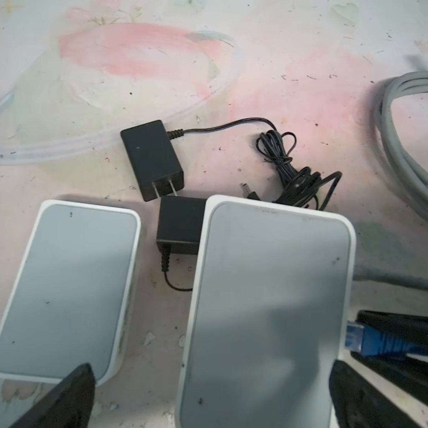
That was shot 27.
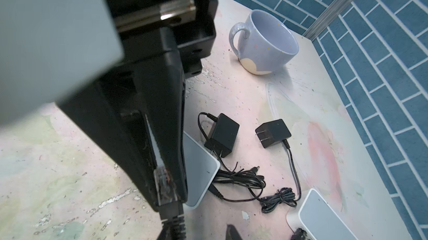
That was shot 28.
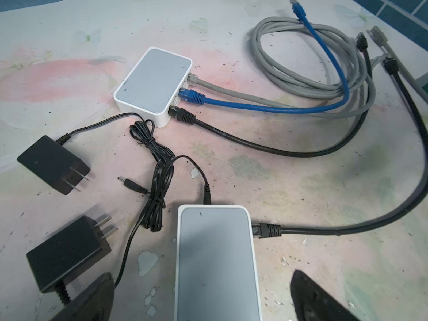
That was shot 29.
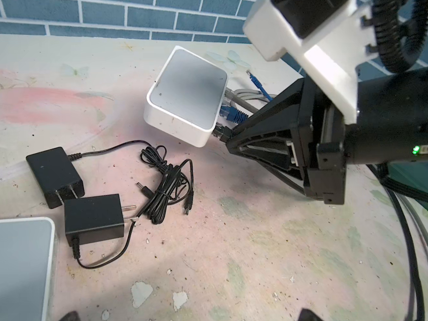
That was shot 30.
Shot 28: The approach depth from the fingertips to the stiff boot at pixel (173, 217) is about 0.3 inches.
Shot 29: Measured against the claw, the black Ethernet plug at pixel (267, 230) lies right.
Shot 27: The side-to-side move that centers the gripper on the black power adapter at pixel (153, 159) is 1.6 inches left.
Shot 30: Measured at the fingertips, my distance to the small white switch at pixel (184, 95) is 7.5 inches.
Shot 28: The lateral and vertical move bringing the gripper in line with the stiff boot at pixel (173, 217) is 0.5 inches left and 0.1 inches up.
